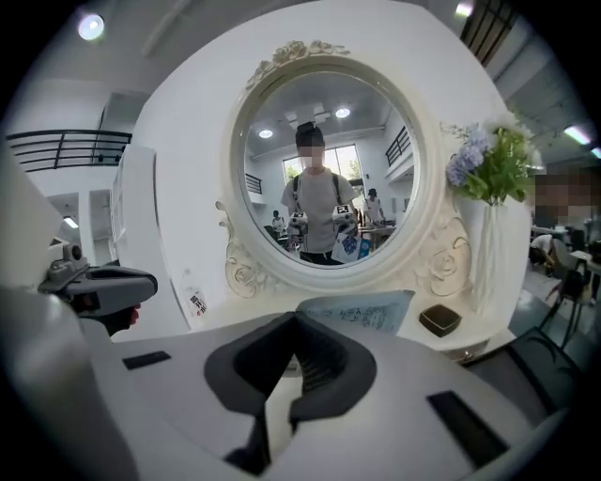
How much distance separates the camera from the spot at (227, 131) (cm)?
Seen from the camera, the spot at (227, 131) lies at a depth of 32.2 centimeters.
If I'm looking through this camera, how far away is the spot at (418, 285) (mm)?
The range from the camera to the spot at (418, 285) is 249 millimeters.
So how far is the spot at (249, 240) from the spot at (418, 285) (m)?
distance from the spot at (249, 240) to the spot at (418, 285) is roughly 0.420 meters
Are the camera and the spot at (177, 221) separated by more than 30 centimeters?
Yes
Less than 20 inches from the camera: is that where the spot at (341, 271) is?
Yes
